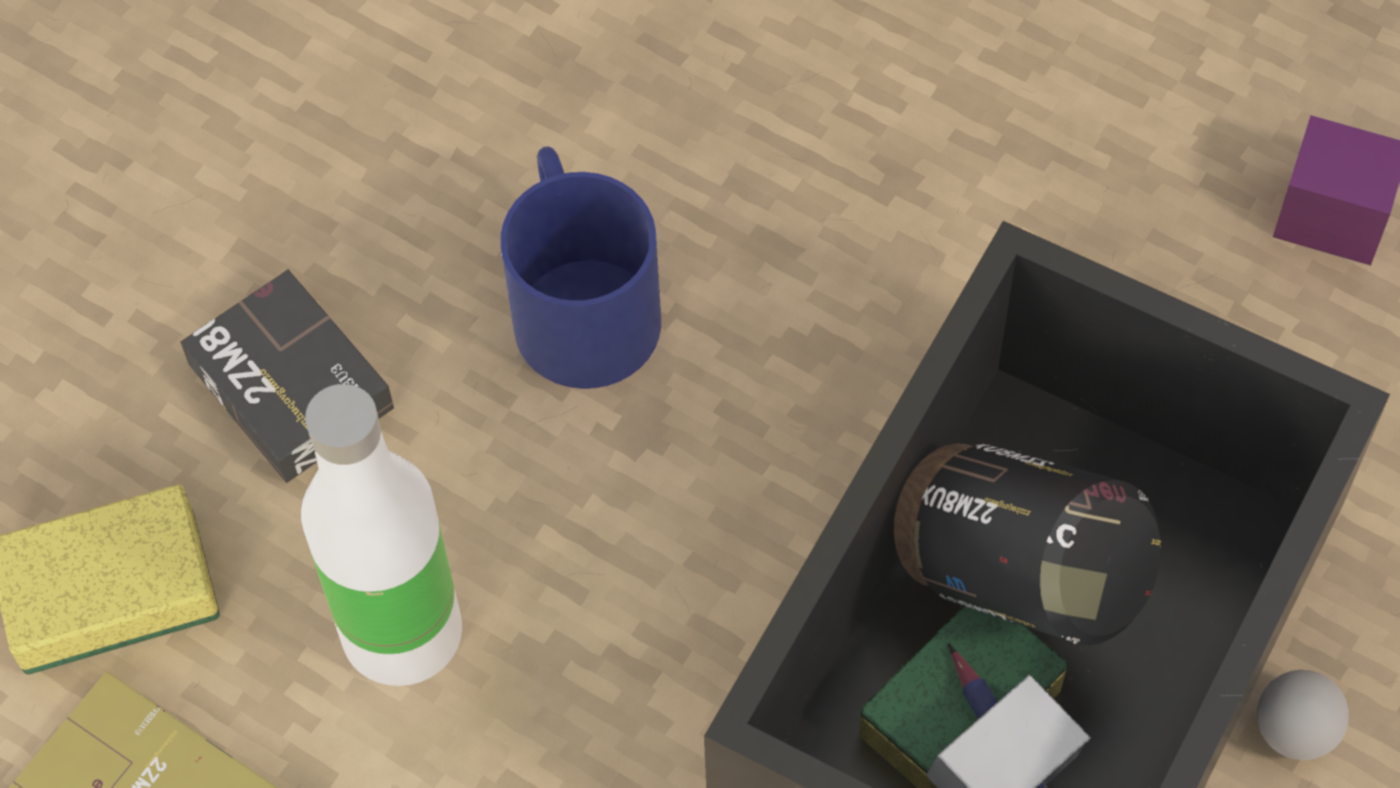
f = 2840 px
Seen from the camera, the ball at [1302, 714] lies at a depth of 1.33 meters.
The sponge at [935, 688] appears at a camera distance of 1.34 meters.
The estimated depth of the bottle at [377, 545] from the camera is 1.26 meters.
